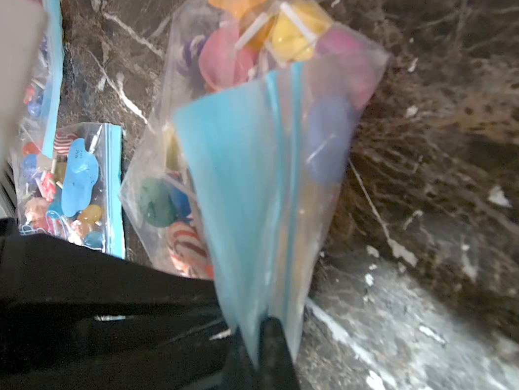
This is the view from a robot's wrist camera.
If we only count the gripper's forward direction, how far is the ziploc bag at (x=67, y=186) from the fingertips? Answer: 16.1 centimeters
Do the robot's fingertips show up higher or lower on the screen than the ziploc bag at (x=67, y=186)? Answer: Lower
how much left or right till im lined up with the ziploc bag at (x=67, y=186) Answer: Left 15.4 centimeters
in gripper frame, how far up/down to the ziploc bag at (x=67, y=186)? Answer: Down 5.6 centimeters
